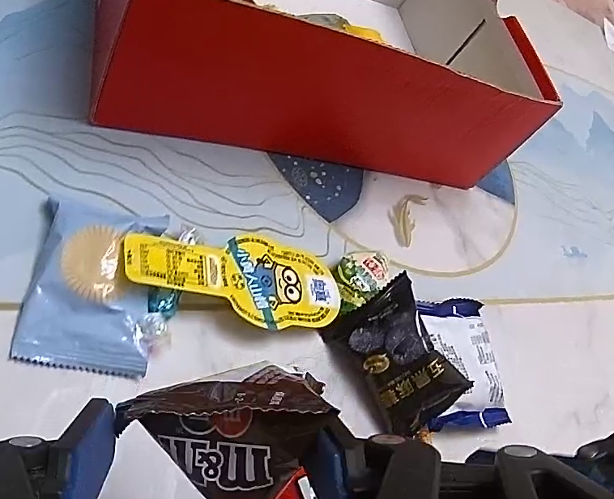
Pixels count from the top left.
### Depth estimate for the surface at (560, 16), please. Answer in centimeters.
78.5 cm.

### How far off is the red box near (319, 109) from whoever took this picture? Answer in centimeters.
34.0 cm.

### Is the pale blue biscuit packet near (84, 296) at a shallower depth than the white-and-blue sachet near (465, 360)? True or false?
True.

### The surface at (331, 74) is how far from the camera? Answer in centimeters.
31.3 cm.

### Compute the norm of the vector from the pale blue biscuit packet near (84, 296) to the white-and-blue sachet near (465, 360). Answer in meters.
0.217 m.

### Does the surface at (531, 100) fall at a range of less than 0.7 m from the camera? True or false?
True.

